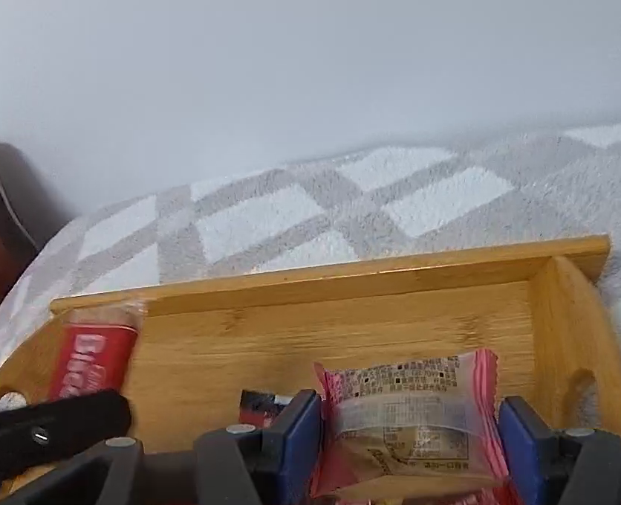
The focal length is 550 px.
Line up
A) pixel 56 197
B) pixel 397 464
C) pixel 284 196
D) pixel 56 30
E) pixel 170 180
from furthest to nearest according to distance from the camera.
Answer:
pixel 56 197, pixel 170 180, pixel 56 30, pixel 284 196, pixel 397 464

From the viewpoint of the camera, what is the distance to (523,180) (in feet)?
1.20

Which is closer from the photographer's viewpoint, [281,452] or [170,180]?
[281,452]

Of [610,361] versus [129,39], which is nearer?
[610,361]

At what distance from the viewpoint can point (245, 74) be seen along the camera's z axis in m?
0.49

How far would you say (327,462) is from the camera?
0.13 metres

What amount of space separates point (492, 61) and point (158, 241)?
1.049 ft

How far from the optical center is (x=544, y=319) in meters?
0.23

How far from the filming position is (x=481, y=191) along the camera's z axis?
0.37m

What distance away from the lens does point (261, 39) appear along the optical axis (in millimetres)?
464

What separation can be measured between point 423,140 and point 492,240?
194 millimetres

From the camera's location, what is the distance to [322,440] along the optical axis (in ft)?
0.44

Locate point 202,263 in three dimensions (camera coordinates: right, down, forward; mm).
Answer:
(-81, 8, 410)

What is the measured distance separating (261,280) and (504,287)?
13.5 centimetres

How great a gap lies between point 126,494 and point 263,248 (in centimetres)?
33.0

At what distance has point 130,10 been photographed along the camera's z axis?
0.47 metres

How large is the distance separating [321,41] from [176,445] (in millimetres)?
342

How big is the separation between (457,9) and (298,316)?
0.907 ft

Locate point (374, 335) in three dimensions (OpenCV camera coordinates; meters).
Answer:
(0.032, 0.041, 0.275)

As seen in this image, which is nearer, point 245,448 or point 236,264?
point 245,448

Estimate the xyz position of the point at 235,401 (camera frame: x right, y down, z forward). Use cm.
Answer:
(-4.0, 7.5, 27.4)

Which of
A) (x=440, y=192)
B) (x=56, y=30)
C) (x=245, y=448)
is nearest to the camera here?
(x=245, y=448)

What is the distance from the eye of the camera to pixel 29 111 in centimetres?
58.2
